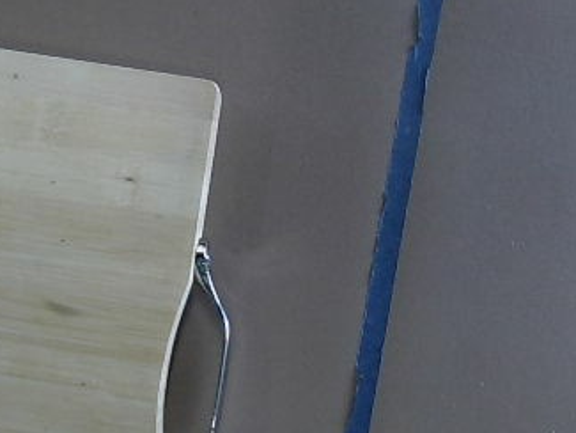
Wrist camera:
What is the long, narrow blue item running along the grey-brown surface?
It appears to be a strip of blue tape.

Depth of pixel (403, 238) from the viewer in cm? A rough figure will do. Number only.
34

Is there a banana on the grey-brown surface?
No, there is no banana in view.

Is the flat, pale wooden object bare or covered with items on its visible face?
Bare

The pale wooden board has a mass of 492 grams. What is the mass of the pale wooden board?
The mass of the pale wooden board is 492 grams.

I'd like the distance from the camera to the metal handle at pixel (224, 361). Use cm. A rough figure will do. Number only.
34

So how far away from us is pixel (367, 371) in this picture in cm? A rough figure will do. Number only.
34

